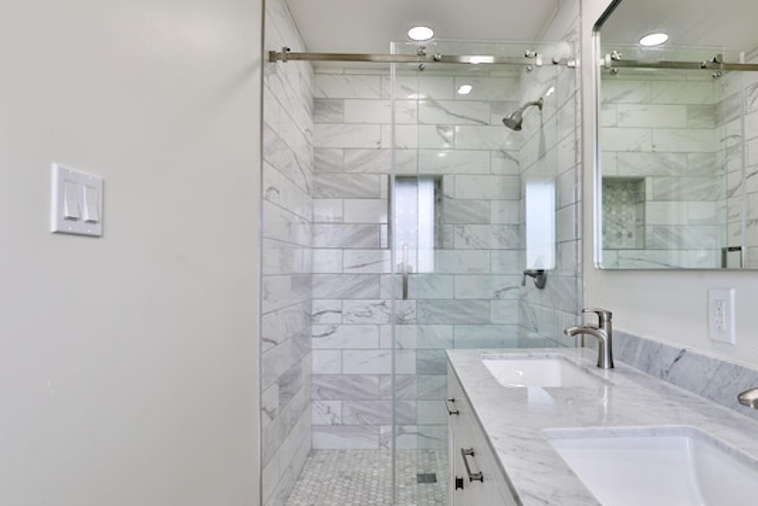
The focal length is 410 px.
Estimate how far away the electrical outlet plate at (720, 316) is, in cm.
97.7
